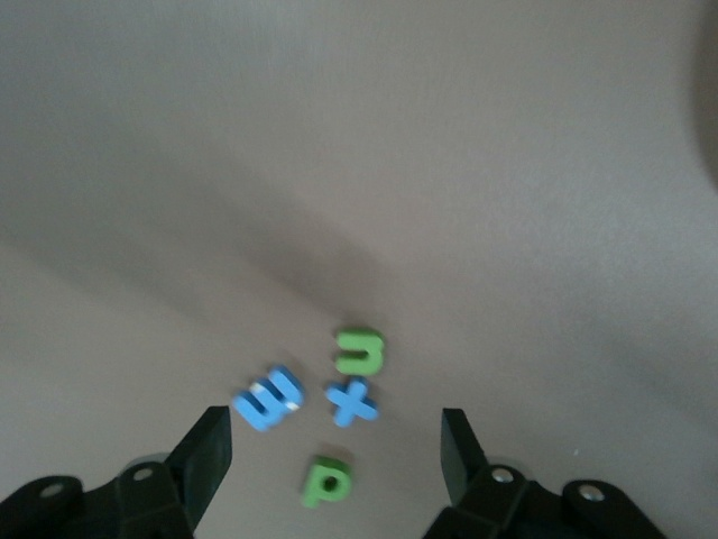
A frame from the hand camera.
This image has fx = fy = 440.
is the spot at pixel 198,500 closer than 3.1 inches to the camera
No.
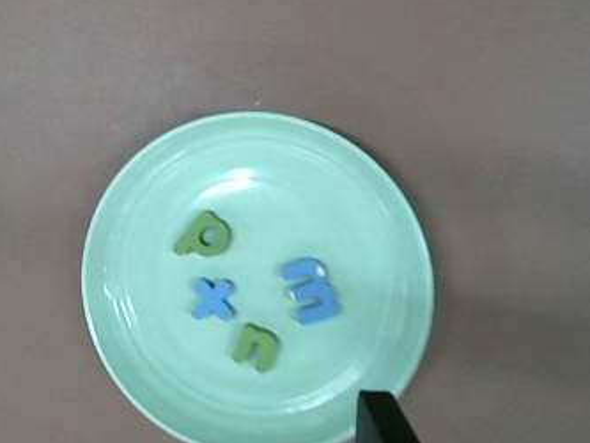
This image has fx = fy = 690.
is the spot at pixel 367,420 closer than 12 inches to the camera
Yes.
